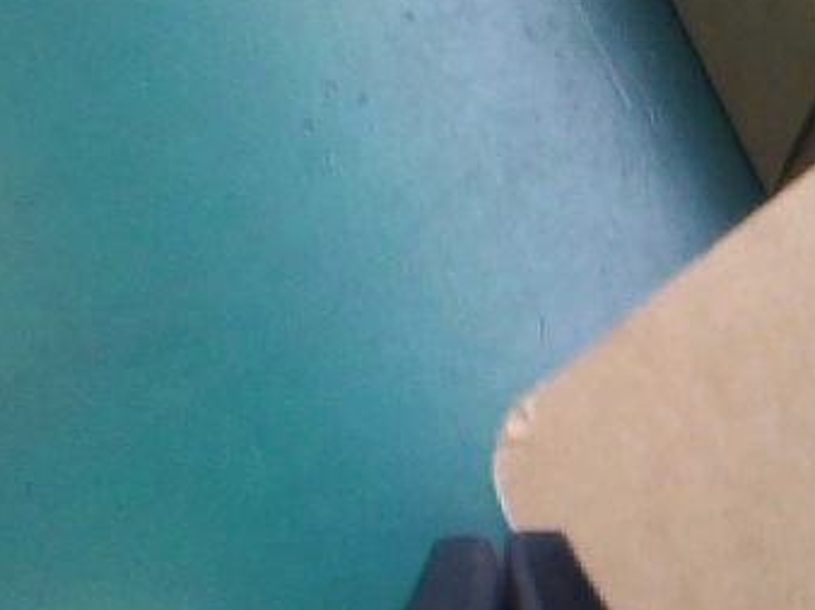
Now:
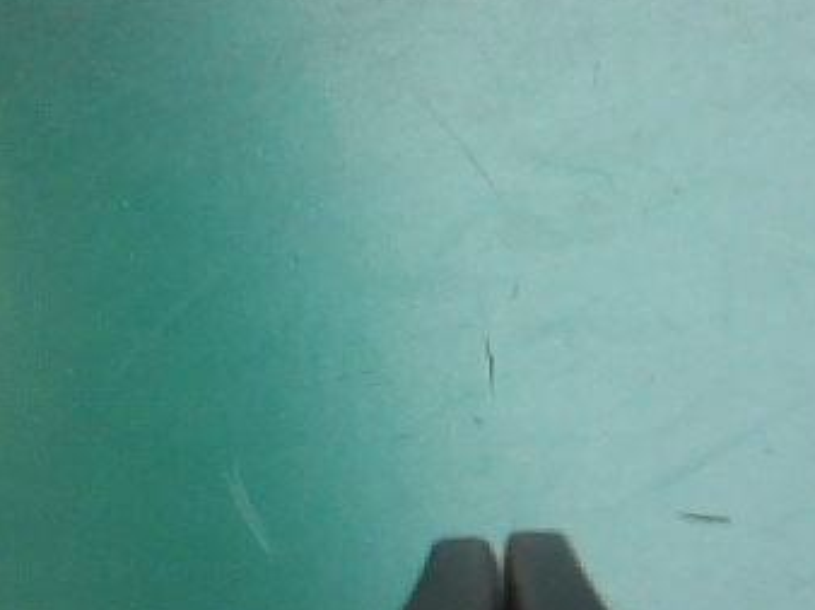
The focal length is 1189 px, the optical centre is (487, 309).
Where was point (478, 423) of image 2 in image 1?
out of view
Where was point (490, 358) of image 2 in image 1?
hidden
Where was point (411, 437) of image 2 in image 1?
out of view
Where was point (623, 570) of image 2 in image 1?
out of view
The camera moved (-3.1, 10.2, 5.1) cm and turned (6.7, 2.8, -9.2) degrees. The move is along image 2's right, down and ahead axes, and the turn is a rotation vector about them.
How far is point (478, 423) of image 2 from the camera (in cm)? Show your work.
Match in image 1: out of view, so can't triangulate
Depth by eye ≈ 25.5 cm
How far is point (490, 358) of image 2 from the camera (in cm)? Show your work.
Match in image 1: hidden, so can't triangulate
Depth by eye ≈ 26.0 cm
